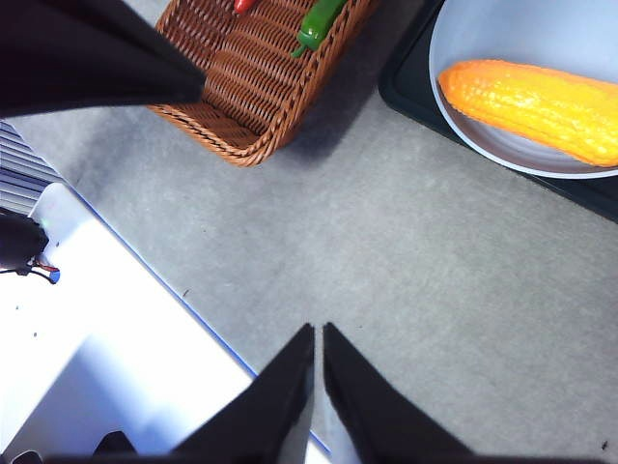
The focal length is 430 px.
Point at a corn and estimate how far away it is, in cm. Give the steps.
Pixel: (536, 98)
Edge pixels: (524, 136), (540, 68)
Span in the image = √((540 − 524)² + (136 − 68)²) = 70 px
True span ≈ 4.3 cm
Distance from the camera = focal length × true span ÷ span in the image = 430 × 4.3 ÷ 70 = 26.4 cm
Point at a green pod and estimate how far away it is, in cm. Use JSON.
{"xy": [317, 20], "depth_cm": 35.8}
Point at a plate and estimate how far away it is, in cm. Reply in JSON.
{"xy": [521, 29], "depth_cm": 33.0}
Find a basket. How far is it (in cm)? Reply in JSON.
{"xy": [260, 67], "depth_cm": 42.4}
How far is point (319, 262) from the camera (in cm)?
36.8
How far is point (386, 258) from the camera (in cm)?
34.3
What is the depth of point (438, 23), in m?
0.331
